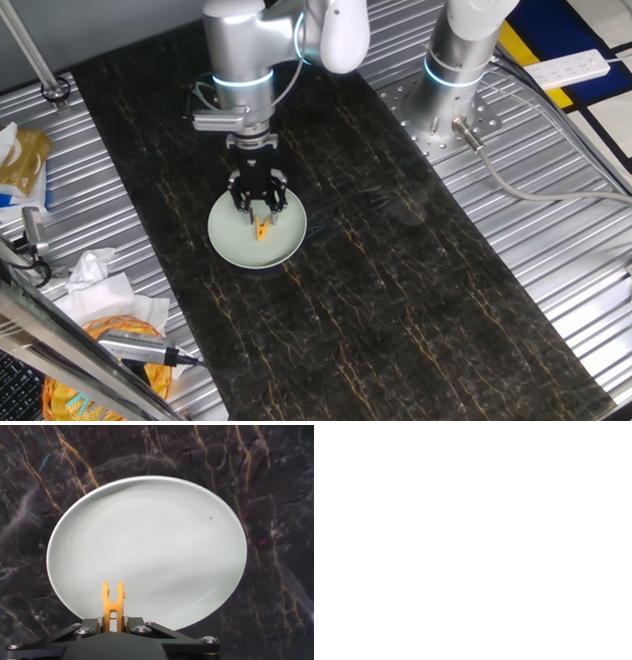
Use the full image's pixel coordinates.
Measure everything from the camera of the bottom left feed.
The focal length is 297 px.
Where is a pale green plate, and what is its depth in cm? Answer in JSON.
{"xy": [169, 537], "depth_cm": 31.0}
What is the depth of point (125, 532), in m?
0.306
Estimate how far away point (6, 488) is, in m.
0.282
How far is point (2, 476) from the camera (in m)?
0.276
